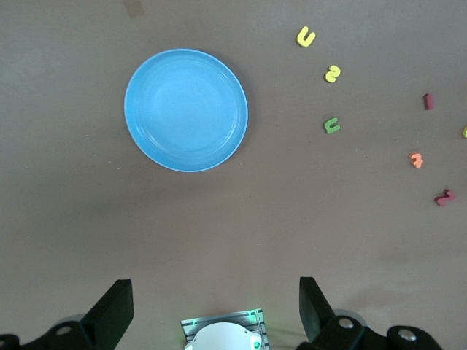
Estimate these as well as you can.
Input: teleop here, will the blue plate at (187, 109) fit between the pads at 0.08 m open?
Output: no
